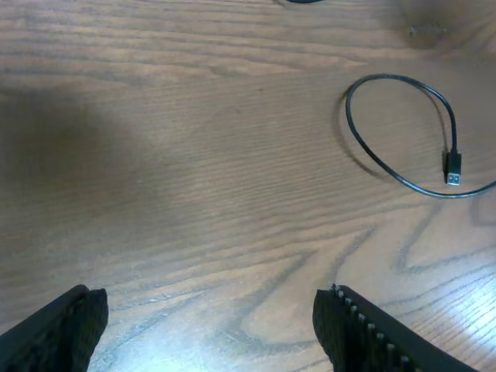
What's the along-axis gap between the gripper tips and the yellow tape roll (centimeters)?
No yellow tape roll visible.
